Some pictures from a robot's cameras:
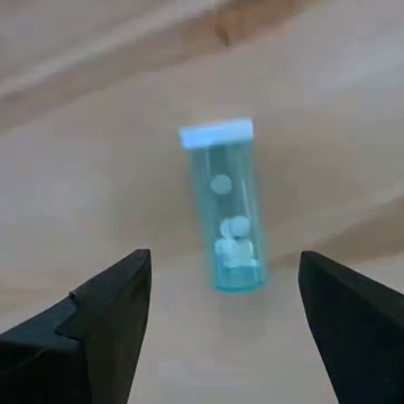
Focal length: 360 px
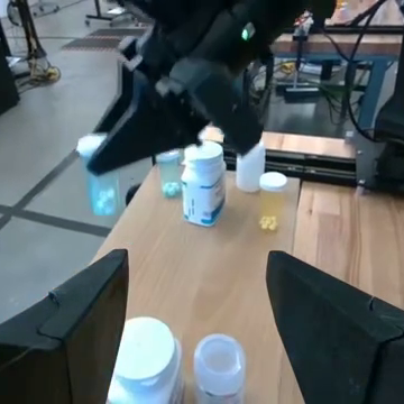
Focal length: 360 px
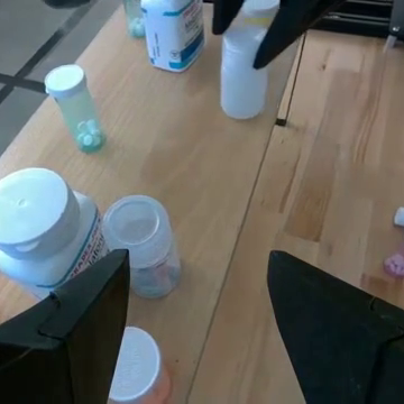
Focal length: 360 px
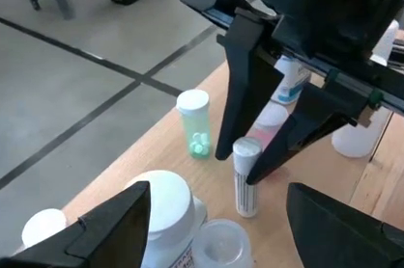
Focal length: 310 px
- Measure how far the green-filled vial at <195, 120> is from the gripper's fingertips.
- roughly 0.158 metres
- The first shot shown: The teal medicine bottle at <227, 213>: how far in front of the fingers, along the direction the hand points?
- 0.041 metres more.
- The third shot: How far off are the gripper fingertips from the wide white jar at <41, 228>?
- I'd put it at 0.075 metres.
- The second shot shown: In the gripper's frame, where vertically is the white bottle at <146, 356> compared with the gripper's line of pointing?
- The white bottle at <146, 356> is 0.092 metres down.
